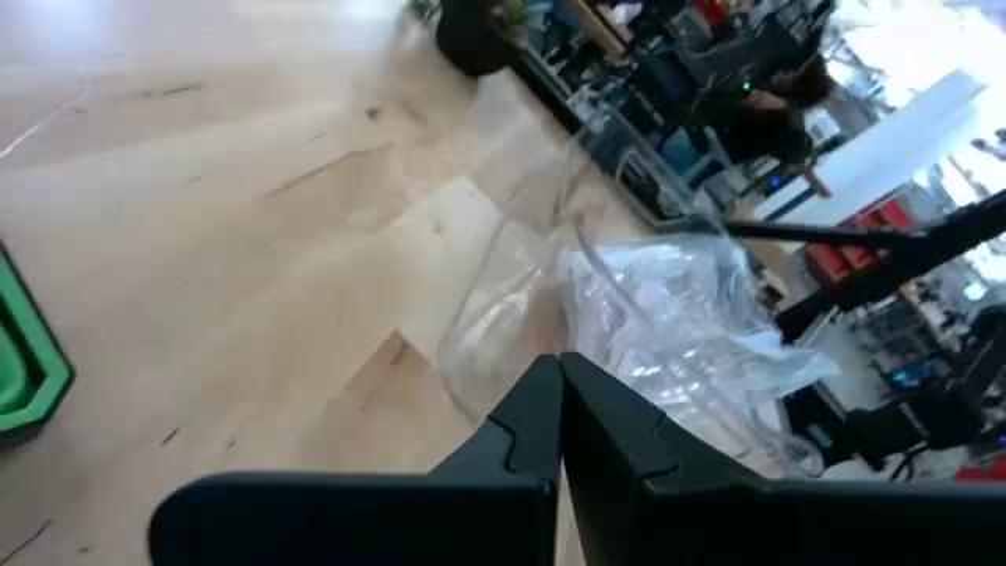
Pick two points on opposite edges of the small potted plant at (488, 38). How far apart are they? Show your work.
True span: about 9.4 cm
Endpoints: (436, 38), (525, 38)
Apparent span = 525 - 436 = 89 px
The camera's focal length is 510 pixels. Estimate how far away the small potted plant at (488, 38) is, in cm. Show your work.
Depth = focal length * true span / apparent span = 510 * 9.4 / 89 = 53.9 cm
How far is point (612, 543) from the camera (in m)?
0.069
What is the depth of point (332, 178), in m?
0.295
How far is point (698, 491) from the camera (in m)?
0.046
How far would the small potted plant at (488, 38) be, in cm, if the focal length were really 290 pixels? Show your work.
Depth = focal length * true span / apparent span = 290 * 9.4 / 89 = 30.6 cm
